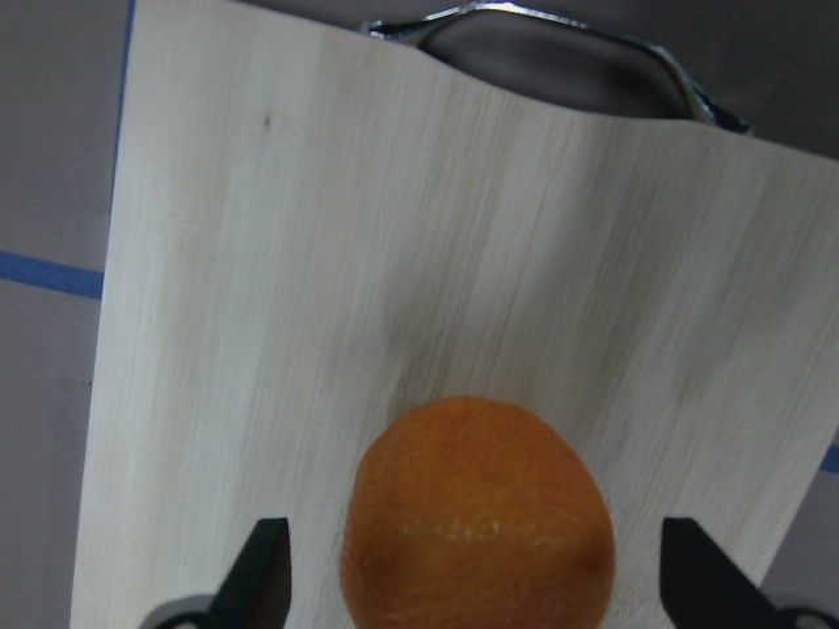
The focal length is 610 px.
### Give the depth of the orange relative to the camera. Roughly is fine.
13cm

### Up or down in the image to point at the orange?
up

